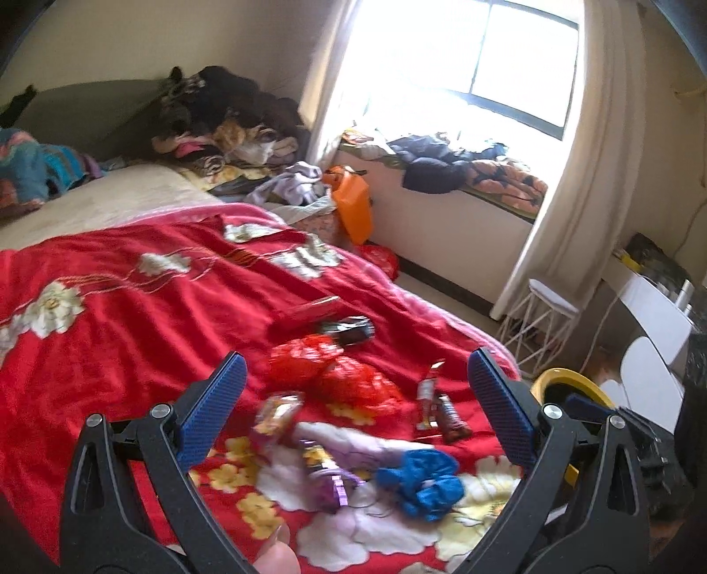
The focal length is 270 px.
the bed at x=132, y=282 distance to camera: 0.3 metres.
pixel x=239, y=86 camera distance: 1.2 metres.
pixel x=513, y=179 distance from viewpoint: 1.3 metres.
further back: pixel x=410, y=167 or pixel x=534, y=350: Pixel x=410, y=167.
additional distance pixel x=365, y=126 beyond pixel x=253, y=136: 0.6 metres.
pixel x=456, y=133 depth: 1.9 metres.
